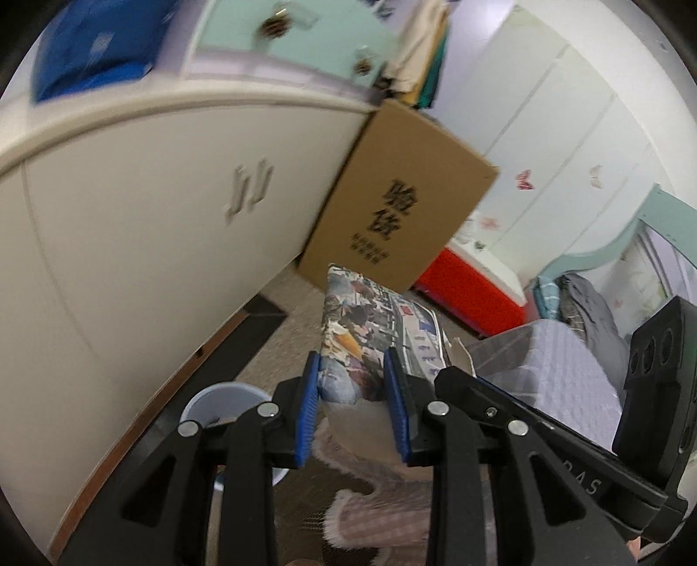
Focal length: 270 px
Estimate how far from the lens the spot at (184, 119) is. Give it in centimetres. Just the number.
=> 22.6
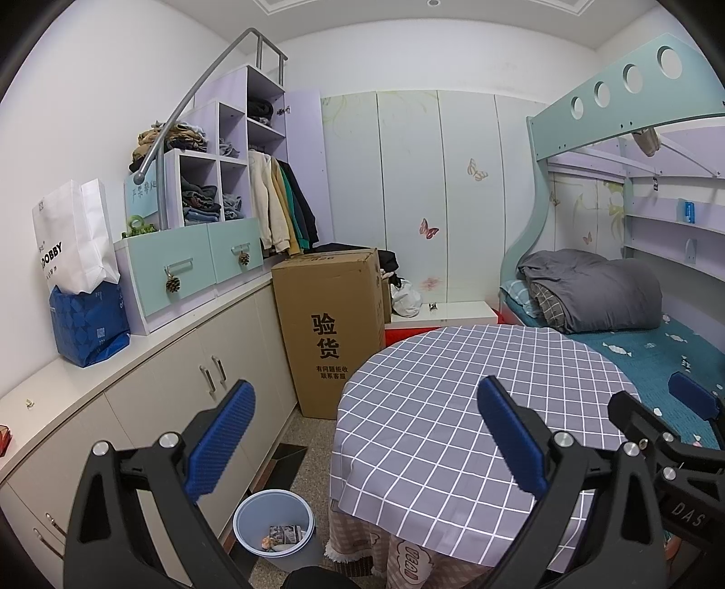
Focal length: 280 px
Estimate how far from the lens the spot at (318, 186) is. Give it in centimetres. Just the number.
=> 166.5
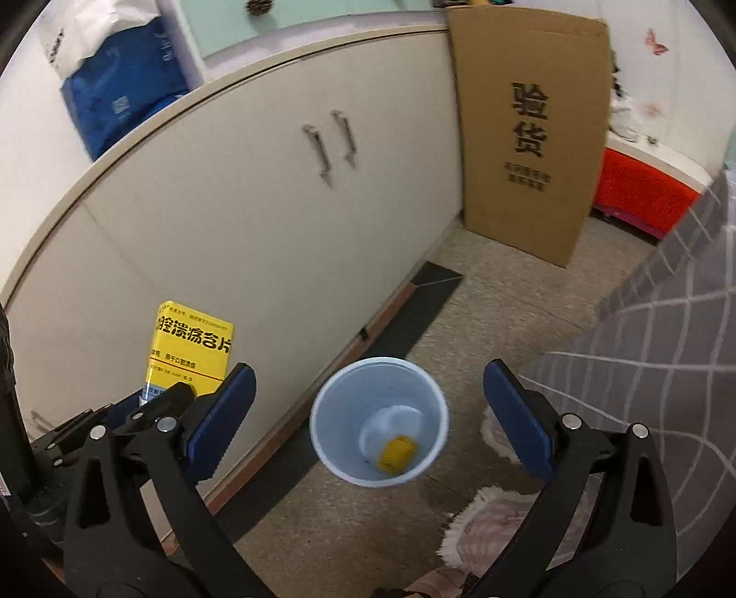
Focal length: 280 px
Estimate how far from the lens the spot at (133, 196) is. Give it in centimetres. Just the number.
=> 25.4
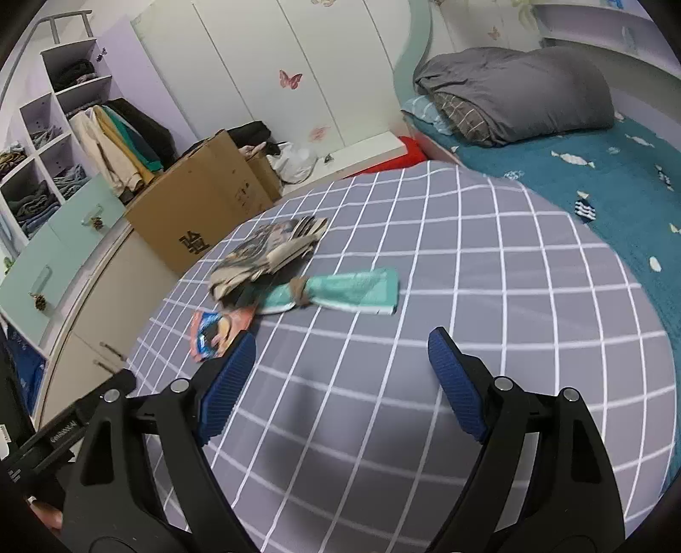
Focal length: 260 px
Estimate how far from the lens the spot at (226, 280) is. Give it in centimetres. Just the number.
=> 20.0
